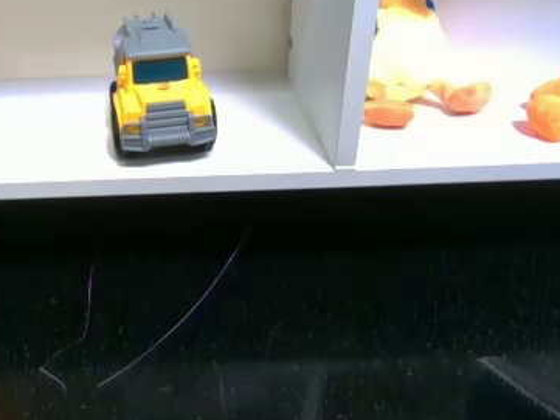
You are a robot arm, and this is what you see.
Checking point (238, 273) against the white shelf seen at (17, 155), the farther from the camera turns out to be point (238, 273).
Checking point (152, 37) against point (475, 78), the farther from the camera turns out to be point (475, 78).
Checking point (134, 81) against point (477, 144), the farther from the camera turns out to be point (477, 144).
The distance from the camera to point (76, 182) comes out to 29.0 cm.
Point (410, 380) sits 30.5 cm from the camera.
